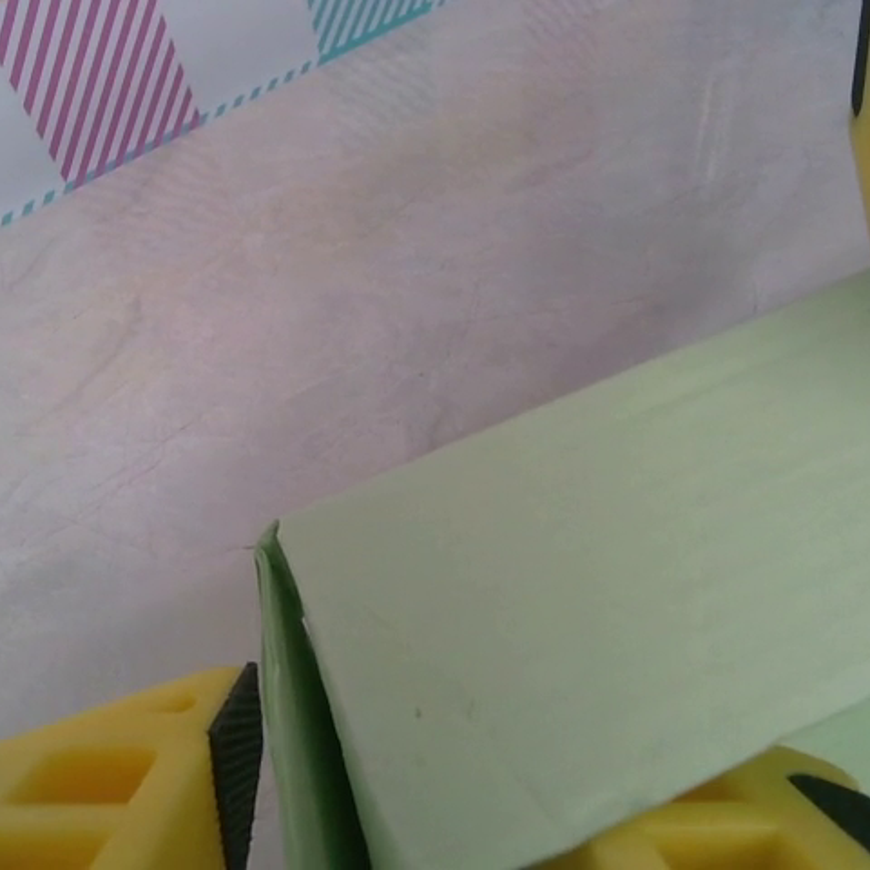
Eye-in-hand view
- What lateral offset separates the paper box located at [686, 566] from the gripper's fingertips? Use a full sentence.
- The side offset from the fingertips to the paper box located at [686, 566] works out to 3.2 cm to the right.
